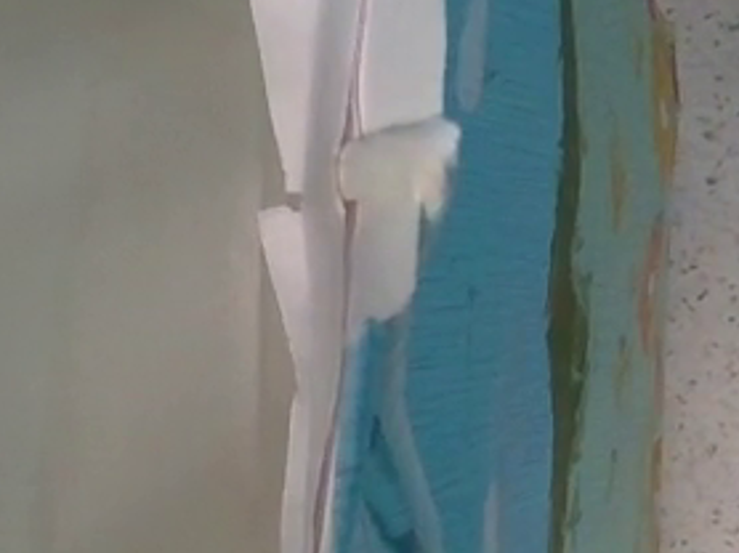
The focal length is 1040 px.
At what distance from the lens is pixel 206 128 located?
0.393m

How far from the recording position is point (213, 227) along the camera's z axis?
1.294 feet

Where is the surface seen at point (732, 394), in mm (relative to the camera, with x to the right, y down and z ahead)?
(129, 43, 379)

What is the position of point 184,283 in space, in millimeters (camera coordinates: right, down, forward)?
(-70, 3, 390)

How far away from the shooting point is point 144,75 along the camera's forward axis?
15.06 inches

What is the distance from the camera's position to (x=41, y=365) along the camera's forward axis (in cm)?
37.0

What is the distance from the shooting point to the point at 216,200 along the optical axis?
39.5 cm

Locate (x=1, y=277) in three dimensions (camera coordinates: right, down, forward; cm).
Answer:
(-13.1, 0.0, 36.5)

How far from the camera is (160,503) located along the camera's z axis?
0.375 meters

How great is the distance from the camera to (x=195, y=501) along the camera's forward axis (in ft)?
1.238

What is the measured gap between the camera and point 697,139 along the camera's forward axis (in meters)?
0.404

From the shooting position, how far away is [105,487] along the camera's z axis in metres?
0.372
